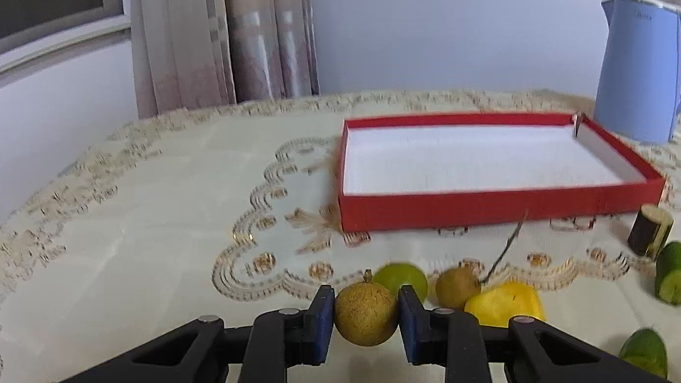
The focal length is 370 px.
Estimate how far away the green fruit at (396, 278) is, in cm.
21.5
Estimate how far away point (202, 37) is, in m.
0.778
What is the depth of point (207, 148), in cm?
46.9
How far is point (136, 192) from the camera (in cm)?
36.9
